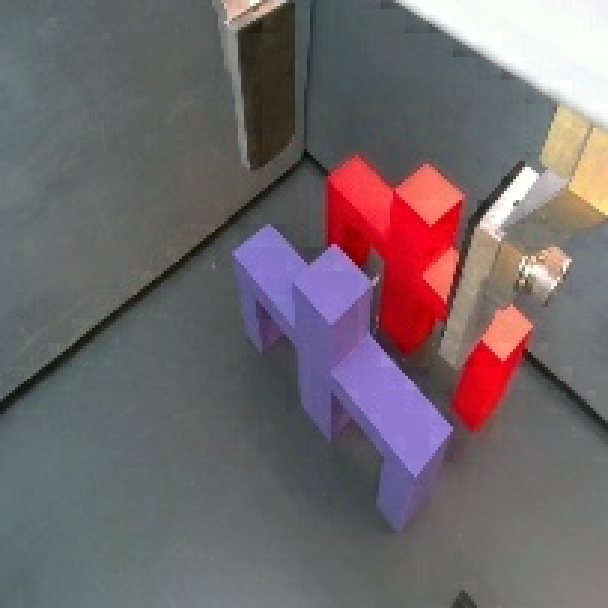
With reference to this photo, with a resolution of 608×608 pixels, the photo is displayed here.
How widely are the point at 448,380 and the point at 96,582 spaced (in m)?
0.245

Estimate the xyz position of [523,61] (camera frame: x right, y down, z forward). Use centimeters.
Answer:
(3.4, -2.8, 7.0)

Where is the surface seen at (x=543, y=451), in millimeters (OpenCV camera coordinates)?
(160, 74, 300)

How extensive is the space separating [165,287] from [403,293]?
190 mm

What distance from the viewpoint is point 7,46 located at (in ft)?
1.052

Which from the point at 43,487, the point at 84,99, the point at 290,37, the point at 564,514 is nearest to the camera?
the point at 290,37

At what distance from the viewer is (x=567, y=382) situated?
31.2 centimetres

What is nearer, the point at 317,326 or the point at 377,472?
the point at 317,326

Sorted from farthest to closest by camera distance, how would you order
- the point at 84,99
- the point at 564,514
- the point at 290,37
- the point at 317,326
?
the point at 84,99 > the point at 564,514 > the point at 317,326 > the point at 290,37

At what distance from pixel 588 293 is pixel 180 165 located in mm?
313

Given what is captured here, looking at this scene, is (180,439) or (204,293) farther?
(204,293)

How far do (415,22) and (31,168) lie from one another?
0.281m

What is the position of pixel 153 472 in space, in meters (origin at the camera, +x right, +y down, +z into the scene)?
(-0.097, 0.082, 0.304)

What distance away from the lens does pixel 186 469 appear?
30.4 centimetres

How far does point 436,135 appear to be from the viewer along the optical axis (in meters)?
0.353

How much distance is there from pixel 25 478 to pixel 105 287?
0.365ft

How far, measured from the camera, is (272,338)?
1.137 feet

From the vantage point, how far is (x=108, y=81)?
1.159ft

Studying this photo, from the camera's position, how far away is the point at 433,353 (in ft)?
1.117

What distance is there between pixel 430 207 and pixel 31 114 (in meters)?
0.272

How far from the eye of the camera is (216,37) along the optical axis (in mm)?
395

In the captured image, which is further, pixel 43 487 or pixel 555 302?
pixel 555 302

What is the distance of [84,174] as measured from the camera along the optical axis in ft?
1.138
